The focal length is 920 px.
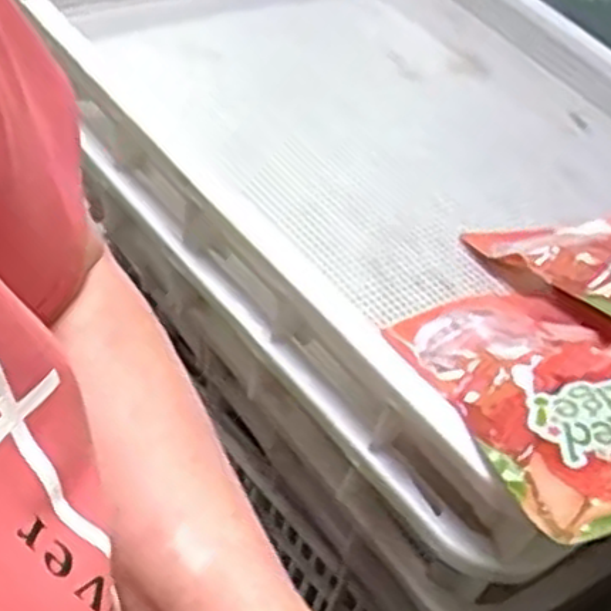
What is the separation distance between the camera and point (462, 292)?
2.185 feet

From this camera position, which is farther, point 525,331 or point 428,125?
point 428,125

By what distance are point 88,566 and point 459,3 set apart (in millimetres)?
870

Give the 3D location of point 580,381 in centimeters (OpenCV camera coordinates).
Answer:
(15.0, 4.3, 52.2)

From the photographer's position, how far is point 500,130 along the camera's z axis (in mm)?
870

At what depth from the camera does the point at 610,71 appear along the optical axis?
0.906 meters

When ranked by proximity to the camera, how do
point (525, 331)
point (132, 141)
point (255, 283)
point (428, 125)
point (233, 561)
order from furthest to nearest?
1. point (428, 125)
2. point (132, 141)
3. point (255, 283)
4. point (525, 331)
5. point (233, 561)

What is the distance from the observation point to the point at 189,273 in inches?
25.74

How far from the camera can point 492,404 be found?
51.7 centimetres

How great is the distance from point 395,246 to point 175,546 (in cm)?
41.7

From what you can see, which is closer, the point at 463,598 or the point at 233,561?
the point at 233,561

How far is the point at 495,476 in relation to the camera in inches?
18.93

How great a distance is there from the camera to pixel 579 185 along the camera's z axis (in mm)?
836

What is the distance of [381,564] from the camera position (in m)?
0.618

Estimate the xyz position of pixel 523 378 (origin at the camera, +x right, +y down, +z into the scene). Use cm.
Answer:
(12.1, 4.2, 53.1)

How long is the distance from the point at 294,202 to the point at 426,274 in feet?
0.375

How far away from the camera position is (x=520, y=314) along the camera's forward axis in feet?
1.955

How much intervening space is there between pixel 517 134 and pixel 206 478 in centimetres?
62.2

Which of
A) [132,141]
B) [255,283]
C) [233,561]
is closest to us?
[233,561]

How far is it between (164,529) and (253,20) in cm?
65.8

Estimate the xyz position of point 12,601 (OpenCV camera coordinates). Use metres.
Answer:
(-0.069, 0.070, 0.206)

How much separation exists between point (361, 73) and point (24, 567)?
731mm

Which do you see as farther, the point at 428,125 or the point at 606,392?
the point at 428,125
